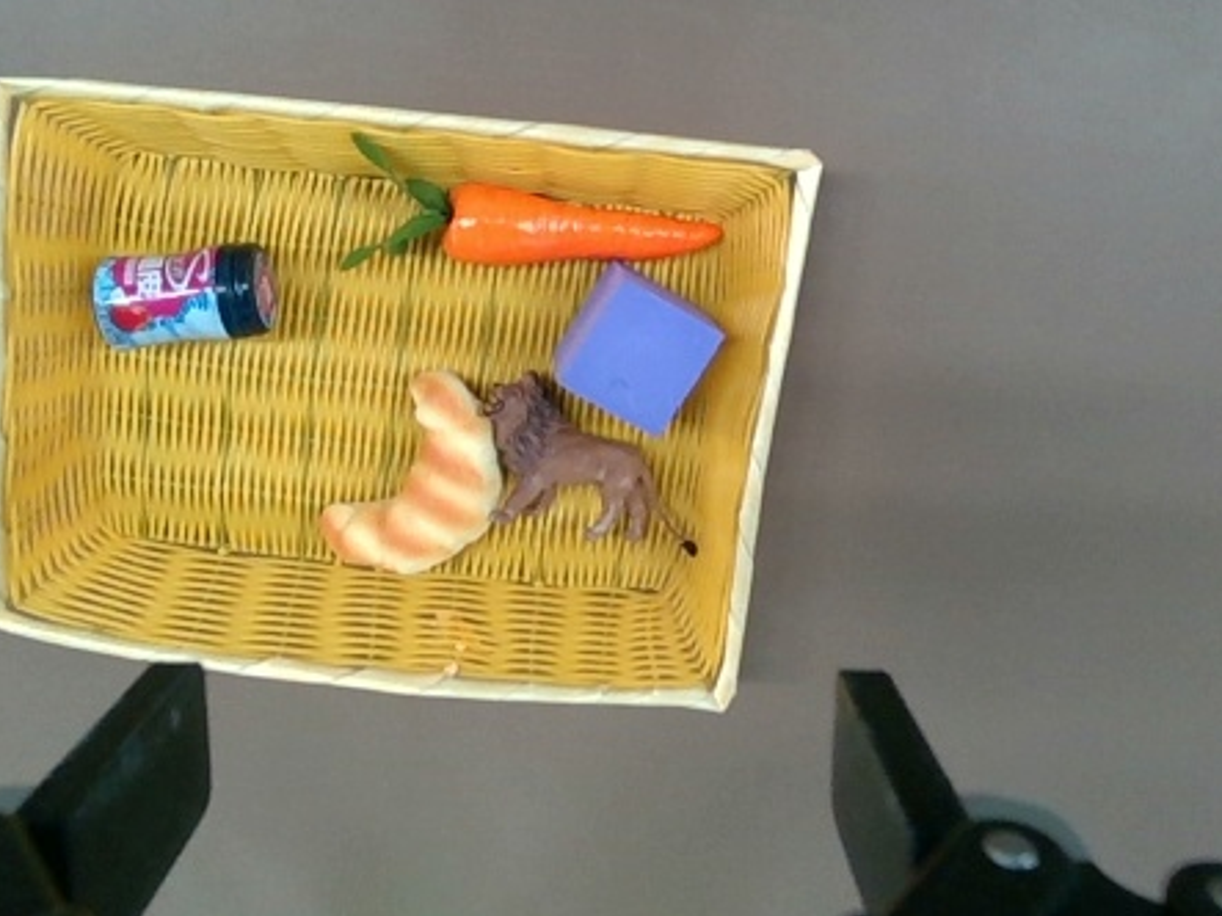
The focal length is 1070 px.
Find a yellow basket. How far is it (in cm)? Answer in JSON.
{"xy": [164, 478], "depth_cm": 58.9}
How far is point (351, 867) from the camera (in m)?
0.636
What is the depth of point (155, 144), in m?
0.537
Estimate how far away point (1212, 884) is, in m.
0.098
